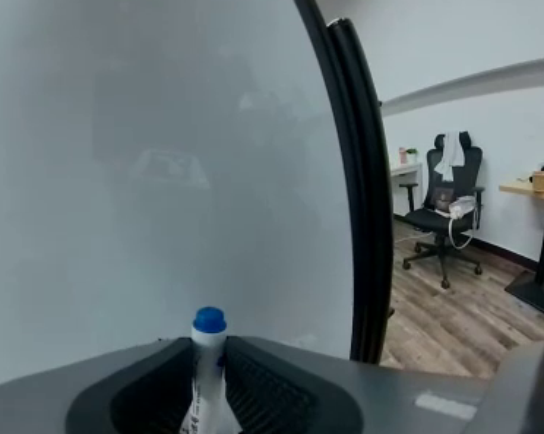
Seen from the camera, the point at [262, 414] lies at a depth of 7.5 centimetres.
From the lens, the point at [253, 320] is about 14.1 centimetres away.
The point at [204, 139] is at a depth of 11.0 centimetres.
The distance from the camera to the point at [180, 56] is 9.8 centimetres.
